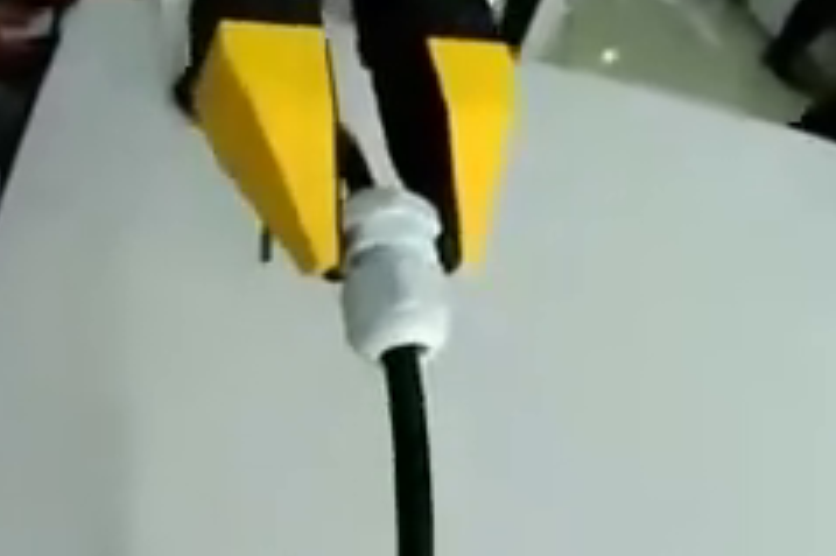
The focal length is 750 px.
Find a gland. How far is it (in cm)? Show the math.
Pixel: (390, 291)
Edges: (344, 274), (445, 274)
Size in the image = 445 − 344 = 101 px
True size ≈ 1.8 cm
Depth = focal length × true size / size in the image = 750 × 1.8 / 101 = 13.4 cm
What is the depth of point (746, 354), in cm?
44.0
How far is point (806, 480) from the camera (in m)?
0.38
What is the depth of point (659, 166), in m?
0.58
